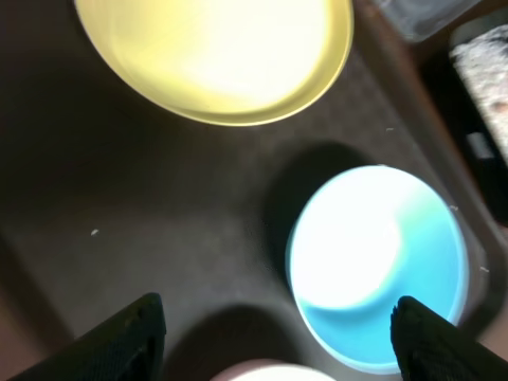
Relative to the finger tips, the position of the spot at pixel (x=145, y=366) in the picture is lower.
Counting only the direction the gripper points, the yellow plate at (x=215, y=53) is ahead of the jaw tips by 186 millimeters.
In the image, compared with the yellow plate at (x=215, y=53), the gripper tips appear lower.
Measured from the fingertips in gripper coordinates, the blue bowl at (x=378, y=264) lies 73 millimeters to the right, 88 millimeters down and 134 millimeters forward.
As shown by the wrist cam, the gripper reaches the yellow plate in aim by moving up.
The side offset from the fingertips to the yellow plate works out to 45 millimeters to the left.
